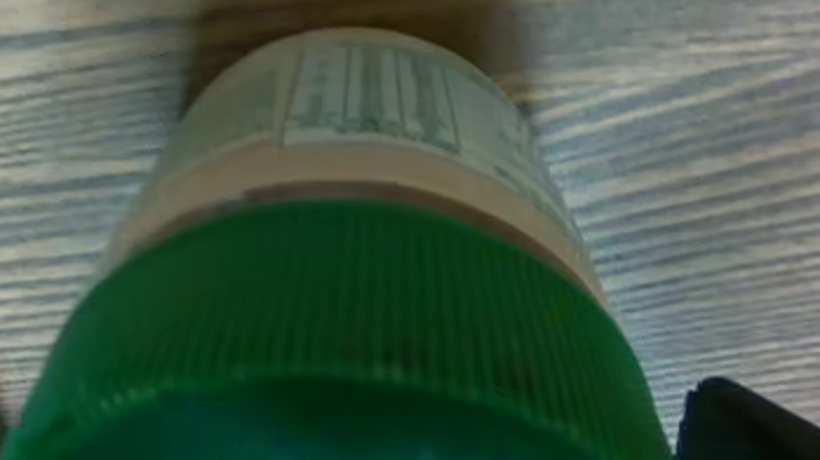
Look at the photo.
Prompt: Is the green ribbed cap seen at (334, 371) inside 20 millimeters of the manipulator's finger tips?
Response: nope

